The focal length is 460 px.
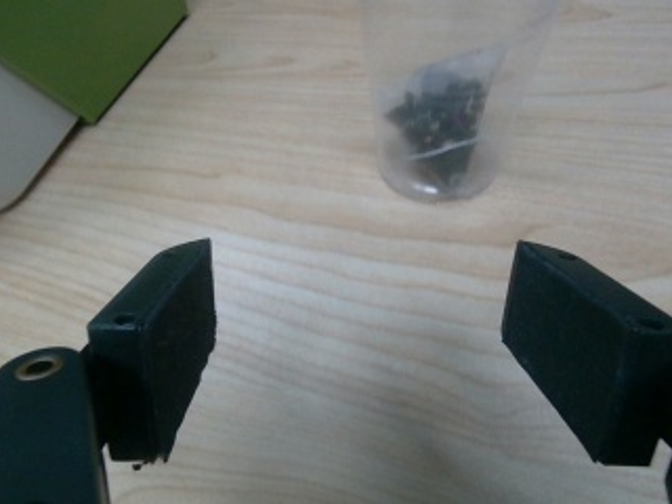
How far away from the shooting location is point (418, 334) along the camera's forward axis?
15.2 centimetres

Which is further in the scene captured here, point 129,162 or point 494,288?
point 129,162

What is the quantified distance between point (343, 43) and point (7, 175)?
0.610 ft

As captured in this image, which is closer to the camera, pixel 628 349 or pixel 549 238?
pixel 628 349

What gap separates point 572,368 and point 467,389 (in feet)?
0.207

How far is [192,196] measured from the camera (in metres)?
0.200

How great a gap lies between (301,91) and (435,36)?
4.99 inches

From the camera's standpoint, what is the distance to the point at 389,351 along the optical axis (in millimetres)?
149

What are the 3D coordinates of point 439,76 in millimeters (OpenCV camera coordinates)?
(30, -51, 133)

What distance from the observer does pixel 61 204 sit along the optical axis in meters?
0.204

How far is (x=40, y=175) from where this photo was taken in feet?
0.714

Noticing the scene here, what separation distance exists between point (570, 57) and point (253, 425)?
0.748 feet

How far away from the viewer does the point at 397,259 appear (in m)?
0.170

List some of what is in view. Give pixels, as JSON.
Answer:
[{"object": "clear plastic cup", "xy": [452, 101]}]

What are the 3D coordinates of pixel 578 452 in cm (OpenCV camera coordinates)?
(6.6, 5.5, 12.7)

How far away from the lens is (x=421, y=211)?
0.183 m

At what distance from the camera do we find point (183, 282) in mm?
82

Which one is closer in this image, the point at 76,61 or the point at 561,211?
the point at 561,211
